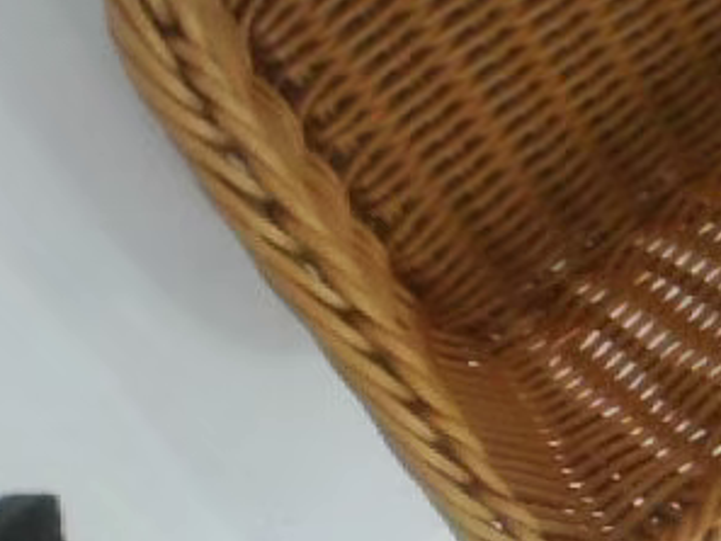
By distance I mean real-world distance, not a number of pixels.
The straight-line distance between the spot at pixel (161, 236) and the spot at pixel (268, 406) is 5.2 centimeters.
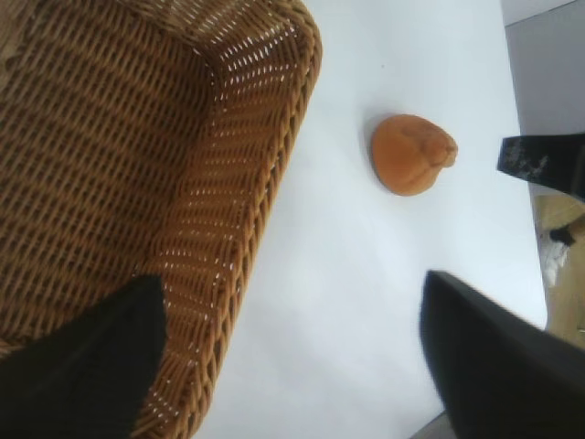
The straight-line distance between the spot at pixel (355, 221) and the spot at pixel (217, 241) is 20.5 centimeters.
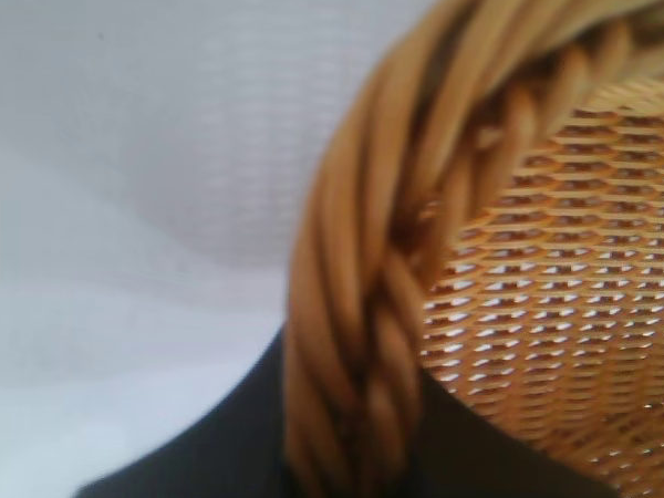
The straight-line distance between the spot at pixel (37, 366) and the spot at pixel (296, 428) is 14.7 centimeters.
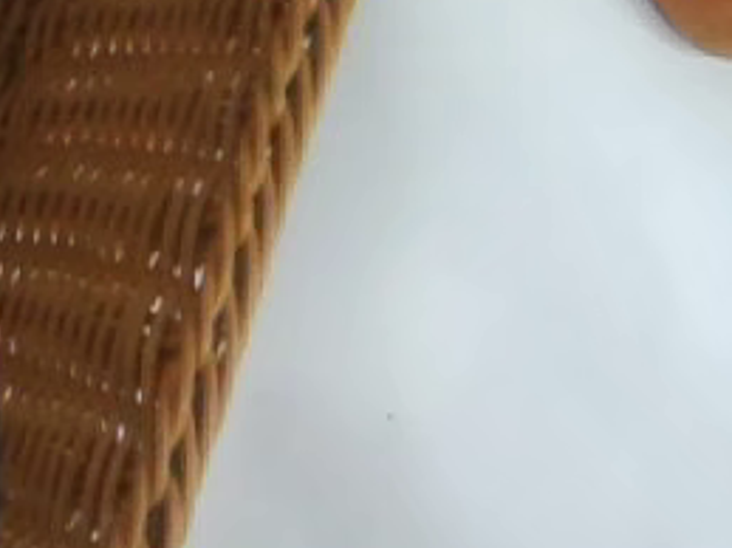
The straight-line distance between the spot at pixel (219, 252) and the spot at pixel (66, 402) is 4.4 centimeters.
